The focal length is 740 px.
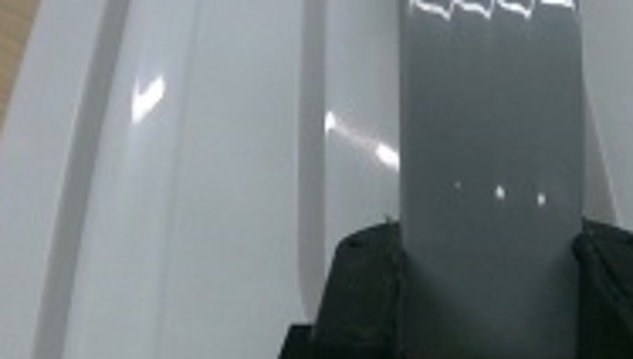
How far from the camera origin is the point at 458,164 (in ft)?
0.35

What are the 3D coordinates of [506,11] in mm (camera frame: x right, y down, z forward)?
(30, -27, 116)

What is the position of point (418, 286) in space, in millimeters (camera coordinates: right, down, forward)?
(14, 15, 102)

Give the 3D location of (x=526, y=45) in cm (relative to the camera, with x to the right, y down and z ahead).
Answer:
(3.3, -2.1, 11.3)

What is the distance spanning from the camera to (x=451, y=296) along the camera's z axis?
0.10m

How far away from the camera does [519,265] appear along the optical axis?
101 millimetres

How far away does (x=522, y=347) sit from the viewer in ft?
0.32

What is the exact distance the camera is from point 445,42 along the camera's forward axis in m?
0.11

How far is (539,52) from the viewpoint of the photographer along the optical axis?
4.42 inches

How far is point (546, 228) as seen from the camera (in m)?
0.10

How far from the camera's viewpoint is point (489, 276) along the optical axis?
101mm

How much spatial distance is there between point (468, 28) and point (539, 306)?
0.04 m

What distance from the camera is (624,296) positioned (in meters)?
0.08
